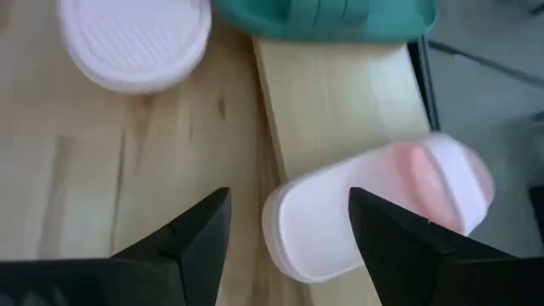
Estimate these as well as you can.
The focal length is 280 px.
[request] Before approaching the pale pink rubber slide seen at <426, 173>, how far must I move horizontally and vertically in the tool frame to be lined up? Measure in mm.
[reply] 115 mm to the right, then 40 mm down
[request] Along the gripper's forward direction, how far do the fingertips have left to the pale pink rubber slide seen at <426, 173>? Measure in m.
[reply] approx. 0.107 m
